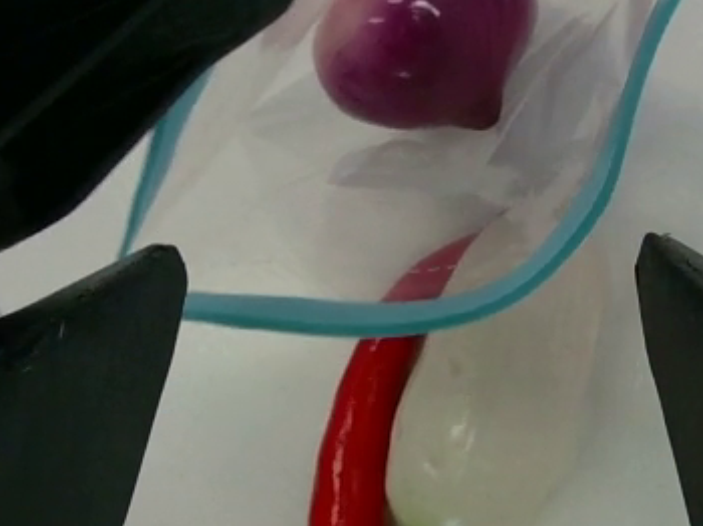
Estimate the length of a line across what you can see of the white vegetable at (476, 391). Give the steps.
True size ≈ 6.0 cm
Edge pixels: (411, 379), (583, 411)
Size in pixels = √((583 - 411)² + (411 - 379)²) = 175 px
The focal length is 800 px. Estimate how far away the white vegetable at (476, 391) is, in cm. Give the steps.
Depth = focal length · true size / size in pixels = 800 · 6.0 / 175 = 27.4 cm
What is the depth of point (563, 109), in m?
0.311
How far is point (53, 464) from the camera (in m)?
0.099
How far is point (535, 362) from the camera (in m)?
0.261
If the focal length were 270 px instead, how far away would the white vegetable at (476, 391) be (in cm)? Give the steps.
Depth = focal length · true size / size in pixels = 270 · 6.0 / 175 = 9.3 cm
